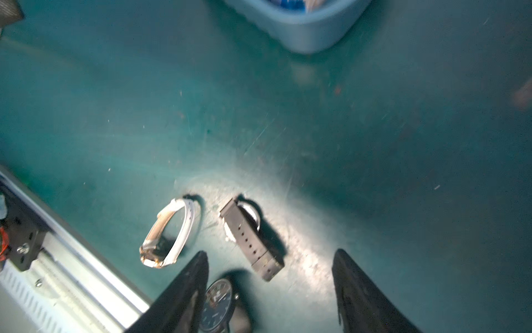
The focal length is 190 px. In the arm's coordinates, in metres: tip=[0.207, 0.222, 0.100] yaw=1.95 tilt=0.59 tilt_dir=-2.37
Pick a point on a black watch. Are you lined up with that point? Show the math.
Black watch: at (224, 313)
Where the gripper would land: (293, 224)
Error right in the picture ≈ -0.056 m
Error up in the picture ≈ -0.066 m
Picture right, in the arm's axes = (cos(yaw), sin(yaw)) = (cos(1.95), sin(1.95)) = (-0.370, 0.929)
Picture up, in the arm's axes = (-sin(yaw), cos(yaw)) = (-0.929, -0.370)
Move = error right · picture right + error up · picture up = -0.056 · (-0.370, 0.929) + (-0.066) · (-0.929, -0.370) = (0.082, -0.028) m
Target = tip + move = (0.207, 0.222) + (0.082, -0.028) = (0.289, 0.194) m
Distance to move = √(0.082² + (-0.028)²) = 0.087 m
Lined up (within 0.02 m)? 0.087 ≥ 0.02, so no
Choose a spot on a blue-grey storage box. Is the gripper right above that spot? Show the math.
Blue-grey storage box: at (307, 32)
Where the gripper would land: (293, 224)
Error right in the picture ≈ 0.016 m
Error up in the picture ≈ 0.146 m
Picture right, in the arm's axes = (cos(yaw), sin(yaw)) = (cos(1.95), sin(1.95)) = (-0.370, 0.929)
Picture up, in the arm's axes = (-sin(yaw), cos(yaw)) = (-0.929, -0.370)
Move = error right · picture right + error up · picture up = 0.016 · (-0.370, 0.929) + 0.146 · (-0.929, -0.370) = (-0.142, -0.039) m
Target = tip + move = (0.207, 0.222) + (-0.142, -0.039) = (0.065, 0.183) m
Distance to move = √((-0.142)² + (-0.039)²) = 0.147 m
Lined up (within 0.02 m)? 0.147 ≥ 0.02, so no
